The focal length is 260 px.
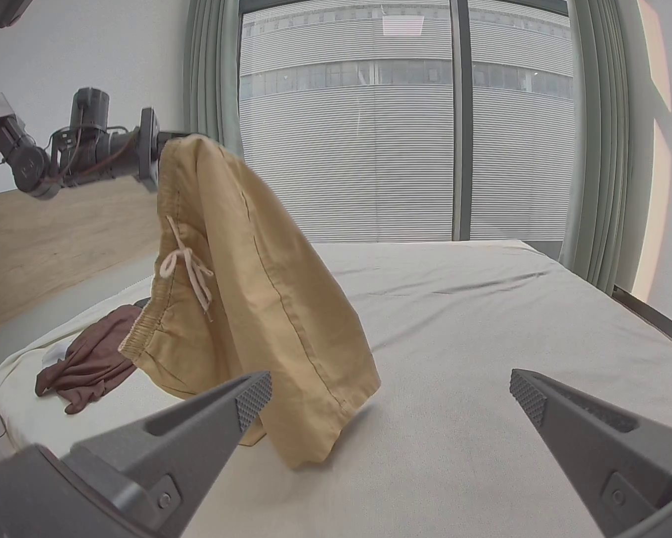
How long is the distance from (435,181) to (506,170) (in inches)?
17.36

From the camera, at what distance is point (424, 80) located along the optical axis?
1227 mm

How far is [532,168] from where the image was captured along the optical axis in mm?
1150

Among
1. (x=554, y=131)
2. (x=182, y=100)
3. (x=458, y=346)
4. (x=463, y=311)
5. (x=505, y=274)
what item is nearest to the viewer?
(x=458, y=346)

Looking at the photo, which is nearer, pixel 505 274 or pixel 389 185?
pixel 505 274

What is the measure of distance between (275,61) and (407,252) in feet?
4.795

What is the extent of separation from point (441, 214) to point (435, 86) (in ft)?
2.622

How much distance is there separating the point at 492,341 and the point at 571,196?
4.276ft

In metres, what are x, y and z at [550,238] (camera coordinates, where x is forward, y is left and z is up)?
(1.239, -1.322, 0.170)

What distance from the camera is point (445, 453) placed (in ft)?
1.023

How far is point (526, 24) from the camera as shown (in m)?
0.868

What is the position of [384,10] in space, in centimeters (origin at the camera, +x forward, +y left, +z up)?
(111.4, -21.8, 158.7)

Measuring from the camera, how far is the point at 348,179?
1.521m

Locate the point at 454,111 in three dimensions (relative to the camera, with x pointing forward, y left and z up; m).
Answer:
(1.221, -0.664, 0.922)

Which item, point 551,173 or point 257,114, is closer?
point 551,173

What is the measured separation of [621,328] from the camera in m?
0.416

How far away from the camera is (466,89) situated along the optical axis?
1.080 m

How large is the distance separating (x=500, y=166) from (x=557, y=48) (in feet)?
3.091

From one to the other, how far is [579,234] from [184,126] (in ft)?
8.228

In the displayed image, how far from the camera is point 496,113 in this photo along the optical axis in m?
1.106

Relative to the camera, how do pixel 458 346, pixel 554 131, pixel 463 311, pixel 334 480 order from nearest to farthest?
pixel 334 480 → pixel 458 346 → pixel 463 311 → pixel 554 131

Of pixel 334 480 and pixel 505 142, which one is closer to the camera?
pixel 334 480

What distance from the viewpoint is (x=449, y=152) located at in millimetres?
1344
